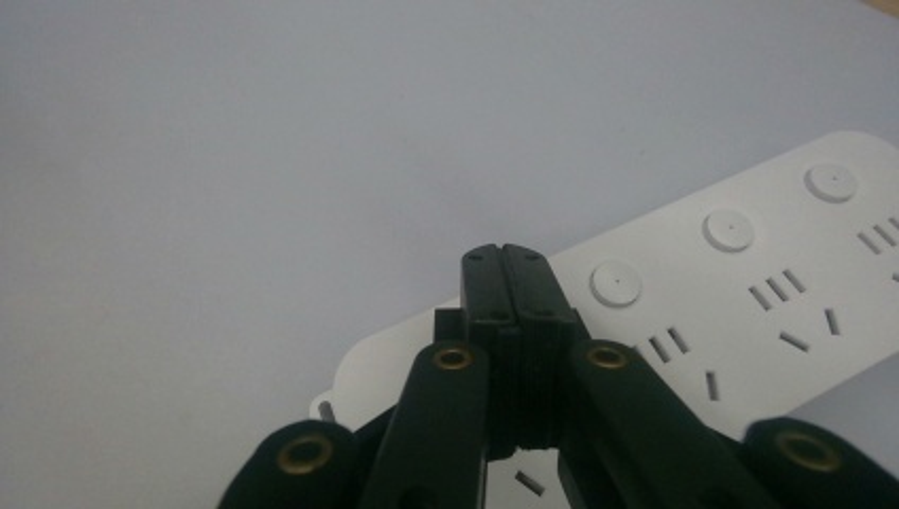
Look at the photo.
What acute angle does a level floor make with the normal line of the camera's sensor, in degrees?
approximately 63 degrees
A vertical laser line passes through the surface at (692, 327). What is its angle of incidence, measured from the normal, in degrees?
approximately 0 degrees
